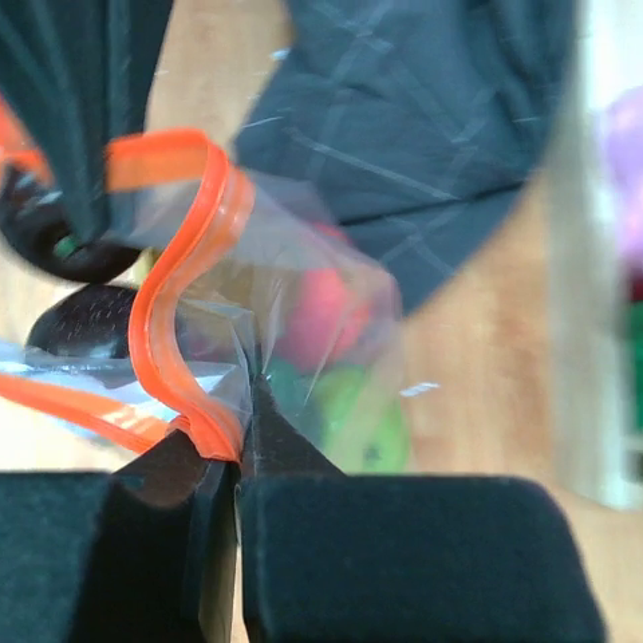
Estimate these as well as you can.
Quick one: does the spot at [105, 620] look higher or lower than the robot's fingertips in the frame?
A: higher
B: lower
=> B
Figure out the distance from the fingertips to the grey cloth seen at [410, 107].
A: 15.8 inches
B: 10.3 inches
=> B
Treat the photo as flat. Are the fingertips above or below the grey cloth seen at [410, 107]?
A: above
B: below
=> B
